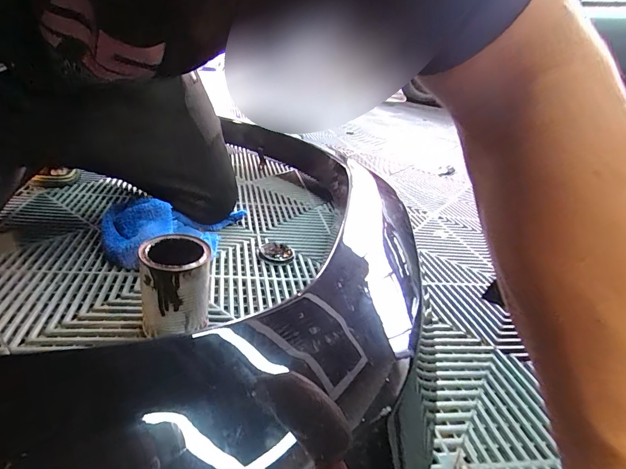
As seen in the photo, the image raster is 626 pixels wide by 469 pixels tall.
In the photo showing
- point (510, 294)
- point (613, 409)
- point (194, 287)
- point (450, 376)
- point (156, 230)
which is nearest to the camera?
point (613, 409)

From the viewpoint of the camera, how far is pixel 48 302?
16.46 inches

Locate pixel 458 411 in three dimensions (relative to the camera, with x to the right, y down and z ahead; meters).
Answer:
(0.146, 0.181, 0.394)

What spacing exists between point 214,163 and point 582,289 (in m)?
0.50

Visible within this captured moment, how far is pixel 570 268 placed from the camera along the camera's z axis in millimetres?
189

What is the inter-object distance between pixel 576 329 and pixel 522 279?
32 mm

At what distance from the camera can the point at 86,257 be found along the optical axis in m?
0.51

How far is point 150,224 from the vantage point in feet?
1.69

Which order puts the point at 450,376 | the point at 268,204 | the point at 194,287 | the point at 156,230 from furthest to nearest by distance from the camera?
the point at 268,204
the point at 156,230
the point at 450,376
the point at 194,287

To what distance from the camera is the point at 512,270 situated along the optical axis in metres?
0.21

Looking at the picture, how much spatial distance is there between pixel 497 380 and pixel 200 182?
0.48 metres

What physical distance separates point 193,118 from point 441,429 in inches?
19.94

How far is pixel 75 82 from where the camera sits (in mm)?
445

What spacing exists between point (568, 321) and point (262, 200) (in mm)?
681

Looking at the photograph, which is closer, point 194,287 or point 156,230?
point 194,287

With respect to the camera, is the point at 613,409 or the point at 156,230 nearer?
the point at 613,409

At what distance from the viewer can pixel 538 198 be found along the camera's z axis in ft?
0.63

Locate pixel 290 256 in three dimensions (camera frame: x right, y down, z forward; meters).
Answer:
(-0.040, 0.036, 0.612)

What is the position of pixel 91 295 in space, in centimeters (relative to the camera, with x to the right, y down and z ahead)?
(-28.5, 7.8, 44.4)

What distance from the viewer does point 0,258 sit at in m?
0.47

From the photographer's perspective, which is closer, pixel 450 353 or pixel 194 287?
pixel 194 287

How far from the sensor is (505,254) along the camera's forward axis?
0.21 meters

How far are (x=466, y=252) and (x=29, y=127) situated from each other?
77.4 cm
